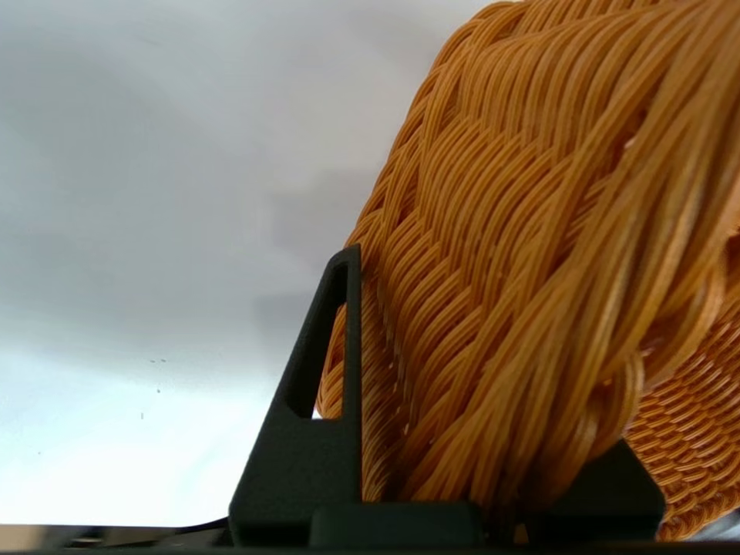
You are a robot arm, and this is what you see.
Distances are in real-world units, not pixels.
Length of the straight line joining pixel (301,48) and pixel (253,49)? Roughly is fine.
19 millimetres
Identify the one closer to the camera: pixel (253,49) or pixel (200,263).
Pixel (253,49)
Work out which of pixel (126,100) and pixel (208,200) is closer to the camera.
Pixel (126,100)
Tell me the distance between pixel (163,502) and pixel (200,263). Roughly is fine.
158 millimetres
How far is it from pixel (174,330) over to pixel (126,100)? Roughly is fine.
103 millimetres
I'd like the distance from the camera to pixel (301,48). Roughly is fine.
193 millimetres
How far is pixel (163,502) from where the picture was taken? Roughly is fine.
285 millimetres
